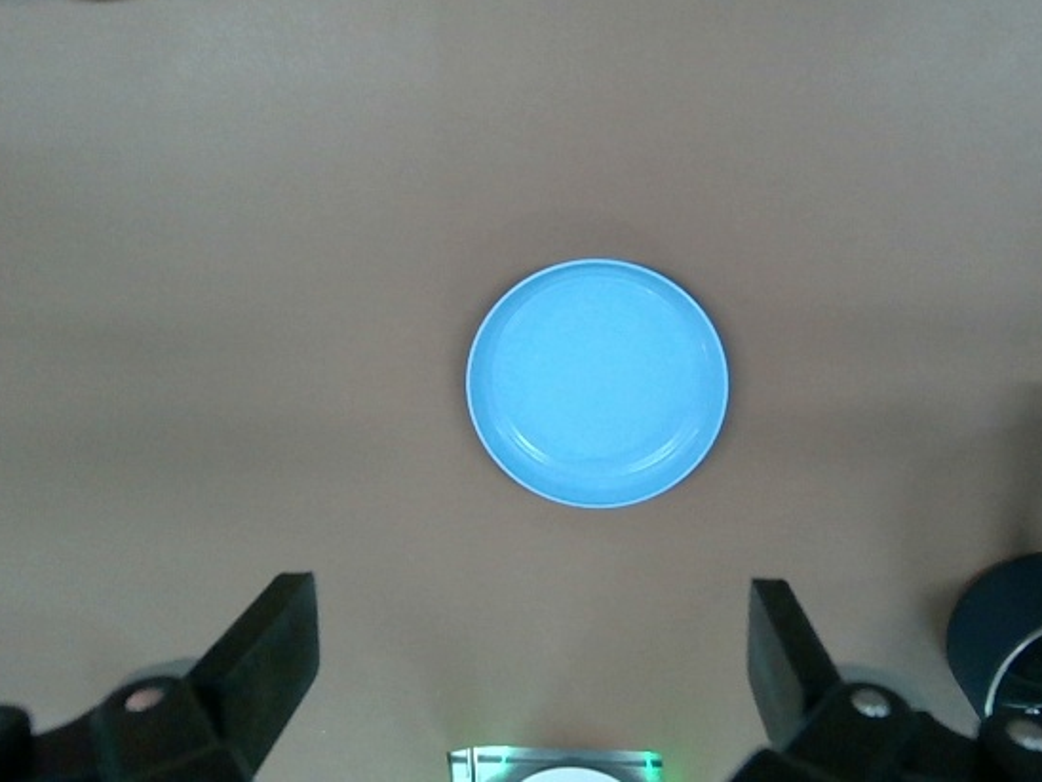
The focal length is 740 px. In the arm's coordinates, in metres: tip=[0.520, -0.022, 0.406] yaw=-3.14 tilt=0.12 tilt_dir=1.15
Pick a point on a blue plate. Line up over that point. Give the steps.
Blue plate: at (598, 383)
Going straight down, the gripper lands at: (594, 288)
Gap right in the picture ≈ 0.002 m
Gap up in the picture ≈ -0.076 m
Picture right, in the arm's axes = (cos(yaw), sin(yaw)) = (cos(-3.14), sin(-3.14)) = (-1.000, -0.002)
Picture up, in the arm's axes = (-sin(yaw), cos(yaw)) = (0.002, -1.000)
Move = gap right * picture right + gap up * picture up = 0.002 * (-1.000, -0.002) + (-0.076) * (0.002, -1.000) = (-0.002, 0.076) m
Goal = tip + move = (0.520, -0.022) + (-0.002, 0.076) = (0.518, 0.054) m
Length of the move = sqrt((-0.002)^2 + 0.076^2) = 0.076 m
Lined up already (within 0.02 m)? 0.076 >= 0.02, so no
